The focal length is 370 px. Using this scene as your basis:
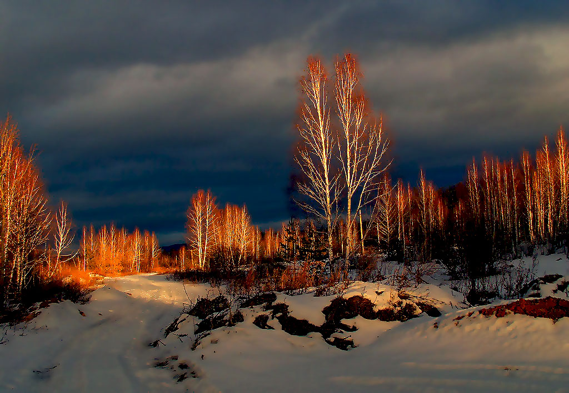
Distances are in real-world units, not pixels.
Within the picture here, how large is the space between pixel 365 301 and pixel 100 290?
12217 mm

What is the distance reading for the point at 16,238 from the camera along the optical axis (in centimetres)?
1318

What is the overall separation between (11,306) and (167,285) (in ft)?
28.8

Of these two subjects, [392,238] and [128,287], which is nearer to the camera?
[128,287]

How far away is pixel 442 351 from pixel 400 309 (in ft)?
7.88

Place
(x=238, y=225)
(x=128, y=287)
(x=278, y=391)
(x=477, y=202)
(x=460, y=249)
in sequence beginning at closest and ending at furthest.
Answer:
(x=278, y=391)
(x=460, y=249)
(x=128, y=287)
(x=477, y=202)
(x=238, y=225)

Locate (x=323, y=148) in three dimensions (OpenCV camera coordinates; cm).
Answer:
(150, -183, 1432)

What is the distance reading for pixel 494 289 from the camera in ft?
34.6

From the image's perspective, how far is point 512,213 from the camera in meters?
33.2

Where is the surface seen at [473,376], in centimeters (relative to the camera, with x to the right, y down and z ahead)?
(246, 234, 486)

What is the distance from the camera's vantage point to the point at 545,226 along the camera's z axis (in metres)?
27.0

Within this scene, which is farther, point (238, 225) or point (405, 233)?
point (238, 225)

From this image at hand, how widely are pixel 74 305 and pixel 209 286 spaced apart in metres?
8.08

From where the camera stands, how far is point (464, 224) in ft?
62.0

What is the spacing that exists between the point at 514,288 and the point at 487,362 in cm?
702

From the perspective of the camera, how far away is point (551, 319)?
244 inches

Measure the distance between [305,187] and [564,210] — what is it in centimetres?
2172

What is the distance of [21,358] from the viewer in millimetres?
7473

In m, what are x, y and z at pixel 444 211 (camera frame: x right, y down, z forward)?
(20.04, 1.88, 46.97)

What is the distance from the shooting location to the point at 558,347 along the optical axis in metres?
5.40

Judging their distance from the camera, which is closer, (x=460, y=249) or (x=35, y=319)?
(x=35, y=319)

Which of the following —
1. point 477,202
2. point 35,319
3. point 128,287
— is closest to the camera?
point 35,319

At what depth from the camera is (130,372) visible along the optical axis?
21.6 ft
